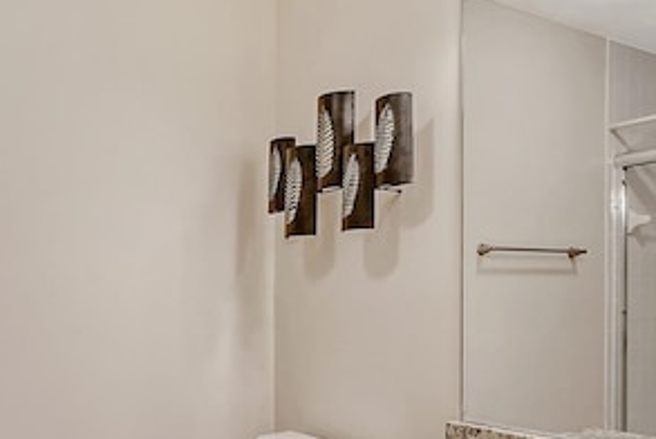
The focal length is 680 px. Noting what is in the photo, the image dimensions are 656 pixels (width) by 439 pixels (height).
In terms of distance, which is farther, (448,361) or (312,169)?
(312,169)

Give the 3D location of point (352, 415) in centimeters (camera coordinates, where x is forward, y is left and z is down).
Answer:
(192, -6, 56)

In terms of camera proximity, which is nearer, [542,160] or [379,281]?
[542,160]

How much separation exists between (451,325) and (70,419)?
107 centimetres

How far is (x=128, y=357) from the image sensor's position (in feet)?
6.37

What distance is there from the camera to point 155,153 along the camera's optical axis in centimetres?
205

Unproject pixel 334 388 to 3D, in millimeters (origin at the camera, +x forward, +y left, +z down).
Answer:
(1994, -14, 502)

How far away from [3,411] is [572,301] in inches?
56.4

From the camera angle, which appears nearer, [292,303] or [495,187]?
[495,187]

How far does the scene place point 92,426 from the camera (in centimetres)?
186

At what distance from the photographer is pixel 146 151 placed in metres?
2.03

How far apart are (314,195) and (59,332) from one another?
0.83 metres

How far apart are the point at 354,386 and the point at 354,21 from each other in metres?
1.04

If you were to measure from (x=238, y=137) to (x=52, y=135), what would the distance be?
612mm

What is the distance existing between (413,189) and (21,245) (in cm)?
106

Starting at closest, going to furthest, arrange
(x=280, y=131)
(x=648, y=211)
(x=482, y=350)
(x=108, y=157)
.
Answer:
(x=648, y=211) → (x=482, y=350) → (x=108, y=157) → (x=280, y=131)

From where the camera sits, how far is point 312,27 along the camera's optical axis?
2.20 m

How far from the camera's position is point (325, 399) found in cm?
202

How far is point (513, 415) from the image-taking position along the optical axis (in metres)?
1.53

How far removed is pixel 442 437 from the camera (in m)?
1.66

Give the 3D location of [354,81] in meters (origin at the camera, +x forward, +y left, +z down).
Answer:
(2.01, -0.07, -0.39)

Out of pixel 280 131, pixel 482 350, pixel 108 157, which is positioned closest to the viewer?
pixel 482 350

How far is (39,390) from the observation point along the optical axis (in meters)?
1.77
